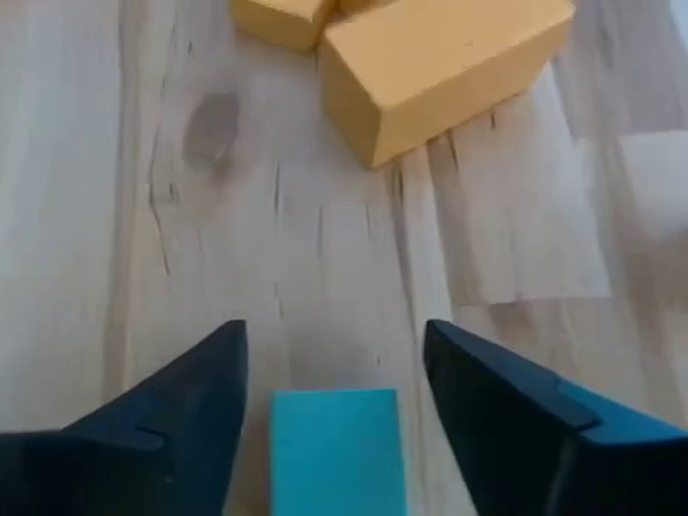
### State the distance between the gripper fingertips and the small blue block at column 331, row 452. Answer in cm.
2.6 cm.

